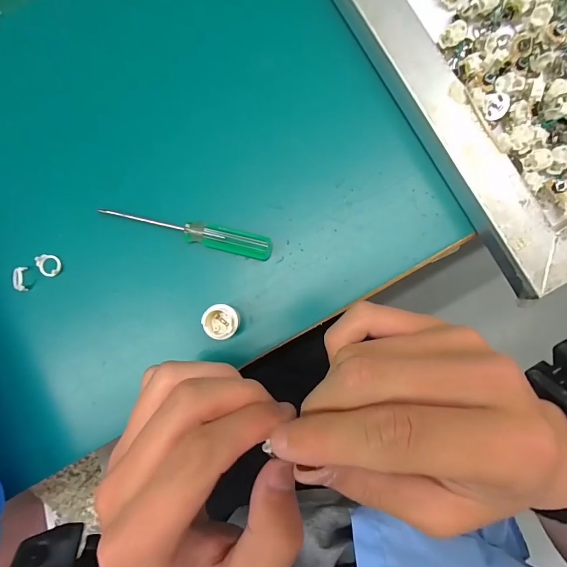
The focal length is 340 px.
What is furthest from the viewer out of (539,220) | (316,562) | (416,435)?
(316,562)

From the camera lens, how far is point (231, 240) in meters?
0.217

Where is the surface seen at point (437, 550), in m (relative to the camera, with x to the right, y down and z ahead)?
(0.119, 0.206, 0.259)

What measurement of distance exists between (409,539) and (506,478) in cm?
21.4

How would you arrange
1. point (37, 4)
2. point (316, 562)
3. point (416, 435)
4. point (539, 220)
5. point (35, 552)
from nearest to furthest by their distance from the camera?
point (416, 435) < point (35, 552) < point (539, 220) < point (37, 4) < point (316, 562)

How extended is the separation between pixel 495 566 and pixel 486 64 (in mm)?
358

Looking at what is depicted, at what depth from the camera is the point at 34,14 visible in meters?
0.243

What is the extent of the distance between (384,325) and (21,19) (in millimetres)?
328

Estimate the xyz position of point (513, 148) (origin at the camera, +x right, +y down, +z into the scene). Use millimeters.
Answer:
(141, -83, 207)

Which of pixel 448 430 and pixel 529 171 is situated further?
pixel 529 171

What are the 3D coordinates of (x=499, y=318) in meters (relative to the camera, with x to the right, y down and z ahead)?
(0.568, 0.091, 0.884)

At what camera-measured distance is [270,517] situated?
0.130m

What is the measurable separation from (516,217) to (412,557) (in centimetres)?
25.6

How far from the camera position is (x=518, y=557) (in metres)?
0.325

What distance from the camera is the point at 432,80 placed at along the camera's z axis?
0.209 meters

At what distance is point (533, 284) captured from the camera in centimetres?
20.1

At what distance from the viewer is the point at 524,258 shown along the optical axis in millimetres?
201

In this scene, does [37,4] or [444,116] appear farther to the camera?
[37,4]

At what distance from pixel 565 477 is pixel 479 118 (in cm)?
19.8

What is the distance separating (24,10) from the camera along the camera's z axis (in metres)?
0.242

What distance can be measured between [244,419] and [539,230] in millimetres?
201

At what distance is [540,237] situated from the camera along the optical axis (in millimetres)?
201

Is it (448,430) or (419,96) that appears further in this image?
(419,96)
